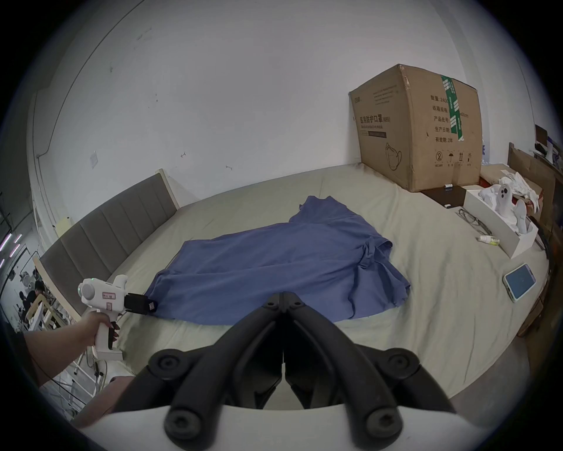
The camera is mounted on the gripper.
camera depth of point (309, 131) ... 37.9 inches.
camera depth of point (138, 237) ... 32.2 inches.
camera depth of point (239, 139) ... 39.8 inches.
camera depth of point (405, 302) ... 8.5 inches.
